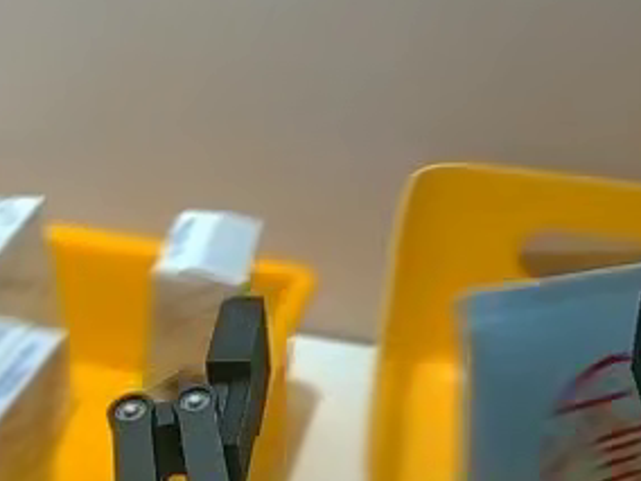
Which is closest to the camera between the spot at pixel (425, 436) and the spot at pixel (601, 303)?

the spot at pixel (601, 303)

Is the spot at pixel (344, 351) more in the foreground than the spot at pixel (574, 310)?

no

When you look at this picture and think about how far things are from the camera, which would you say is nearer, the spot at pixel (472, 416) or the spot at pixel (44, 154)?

the spot at pixel (472, 416)

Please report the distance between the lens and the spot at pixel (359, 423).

44.7 centimetres

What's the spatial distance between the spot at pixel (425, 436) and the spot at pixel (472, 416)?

24.8 centimetres

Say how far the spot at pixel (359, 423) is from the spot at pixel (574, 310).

27.3 centimetres

